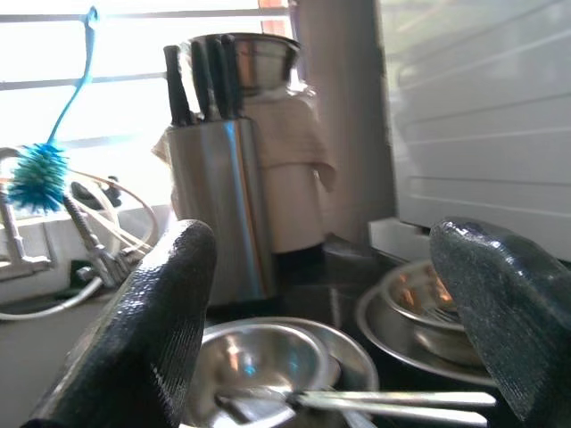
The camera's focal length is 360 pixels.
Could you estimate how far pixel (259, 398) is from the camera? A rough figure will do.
Around 10in.
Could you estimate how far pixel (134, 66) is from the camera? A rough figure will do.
Around 26in.
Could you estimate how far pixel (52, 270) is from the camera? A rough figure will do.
Around 23in.
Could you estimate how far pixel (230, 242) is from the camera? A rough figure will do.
Around 18in.
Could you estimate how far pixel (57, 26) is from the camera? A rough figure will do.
Around 25in.
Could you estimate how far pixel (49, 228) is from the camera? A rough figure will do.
Around 23in.
